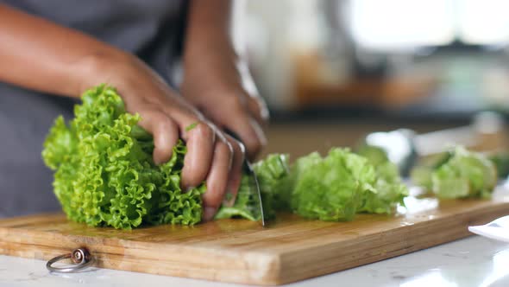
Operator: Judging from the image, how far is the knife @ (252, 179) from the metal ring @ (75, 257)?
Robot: About 0.24 m
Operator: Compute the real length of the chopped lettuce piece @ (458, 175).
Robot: About 0.11 m
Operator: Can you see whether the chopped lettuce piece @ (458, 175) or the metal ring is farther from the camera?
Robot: The chopped lettuce piece
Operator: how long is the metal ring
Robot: About 0.05 m
